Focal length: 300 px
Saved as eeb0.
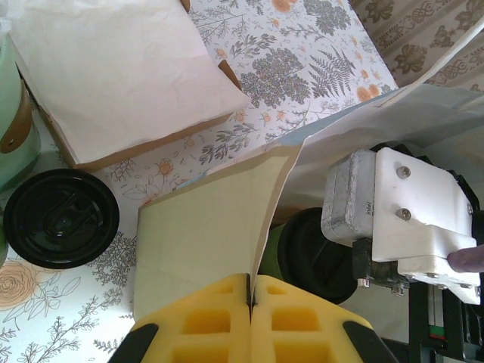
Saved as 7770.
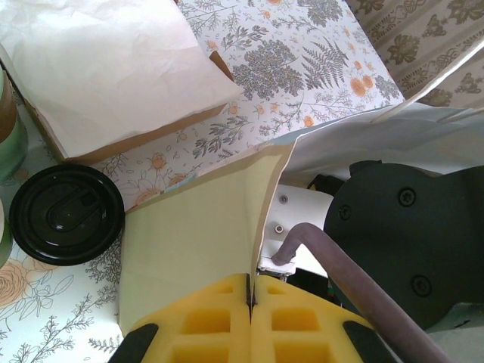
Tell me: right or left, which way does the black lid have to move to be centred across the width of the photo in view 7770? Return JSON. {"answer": "right"}
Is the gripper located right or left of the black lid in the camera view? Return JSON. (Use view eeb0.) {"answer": "right"}
